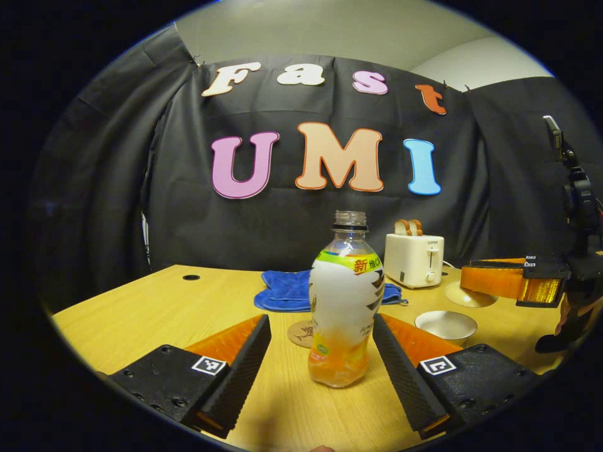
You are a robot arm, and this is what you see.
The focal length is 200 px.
Which of the two, the spot at column 382, row 122 or the spot at column 201, row 355, is further from the camera?
Answer: the spot at column 382, row 122
At what distance from the camera does the spot at column 206, row 247 appear? Use centimeters.
Answer: 72.1 cm
At what distance from the camera does the spot at column 277, row 204 appear? Use centimeters.
Answer: 75.3 cm
Camera-to-spot at column 176, row 148 range? Use centimeters.
Answer: 67.7 cm
Checking: how far is the spot at column 360, row 153 from my camera right now? Use centimeters.
Answer: 76.9 cm
